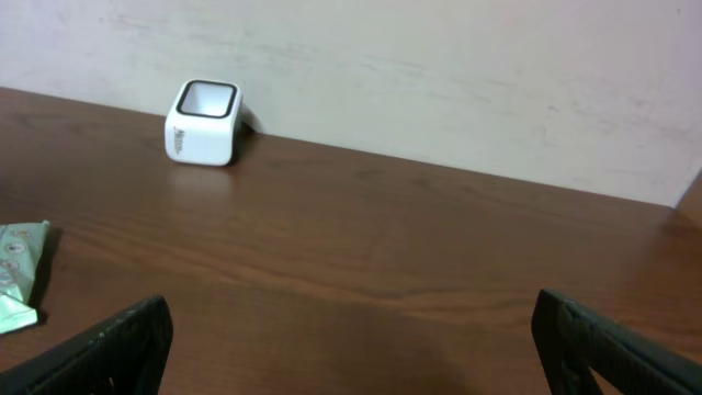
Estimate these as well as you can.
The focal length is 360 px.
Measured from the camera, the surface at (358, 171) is fifty-four centimetres away.
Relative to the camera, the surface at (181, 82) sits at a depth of fifty-eight centimetres.
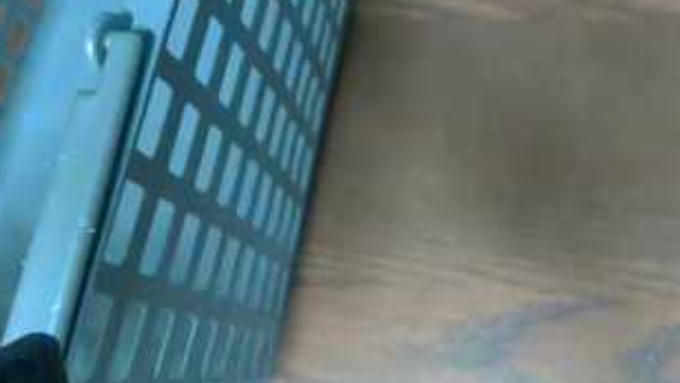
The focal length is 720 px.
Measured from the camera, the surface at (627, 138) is forty-two centimetres away.
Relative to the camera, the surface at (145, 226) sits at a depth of twenty-three centimetres.
